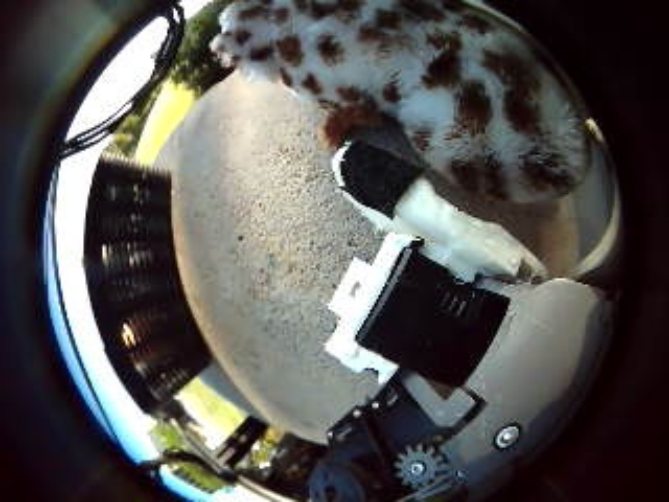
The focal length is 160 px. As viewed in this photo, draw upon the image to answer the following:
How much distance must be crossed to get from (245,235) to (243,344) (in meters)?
0.111

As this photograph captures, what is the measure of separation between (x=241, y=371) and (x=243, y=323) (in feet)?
0.306

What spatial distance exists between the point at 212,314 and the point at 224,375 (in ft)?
0.437

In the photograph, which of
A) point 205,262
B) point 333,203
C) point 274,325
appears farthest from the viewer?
point 205,262

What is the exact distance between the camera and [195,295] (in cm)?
15.1

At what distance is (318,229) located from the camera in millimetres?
93

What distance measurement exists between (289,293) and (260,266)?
3.0cm

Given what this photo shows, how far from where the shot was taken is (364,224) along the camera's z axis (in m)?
0.085

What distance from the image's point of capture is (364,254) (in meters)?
0.086

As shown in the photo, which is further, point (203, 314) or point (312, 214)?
point (203, 314)

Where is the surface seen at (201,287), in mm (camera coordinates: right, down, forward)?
(-147, 45, 142)

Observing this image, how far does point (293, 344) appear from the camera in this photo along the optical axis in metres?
0.110

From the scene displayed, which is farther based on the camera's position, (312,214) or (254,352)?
(254,352)

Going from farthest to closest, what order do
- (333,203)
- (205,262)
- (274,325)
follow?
(205,262) > (274,325) > (333,203)

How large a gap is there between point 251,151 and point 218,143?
0.197 feet

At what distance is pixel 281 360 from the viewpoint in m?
0.118

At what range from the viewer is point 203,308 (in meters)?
0.148

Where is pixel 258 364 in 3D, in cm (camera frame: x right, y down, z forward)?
(-7.8, 12.2, 13.1)

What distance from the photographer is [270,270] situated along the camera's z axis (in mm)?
107

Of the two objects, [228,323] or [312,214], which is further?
[228,323]

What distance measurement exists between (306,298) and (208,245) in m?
0.113

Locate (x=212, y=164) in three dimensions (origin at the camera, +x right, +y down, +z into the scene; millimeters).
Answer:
(-120, -82, 121)

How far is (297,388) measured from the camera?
4.73 inches
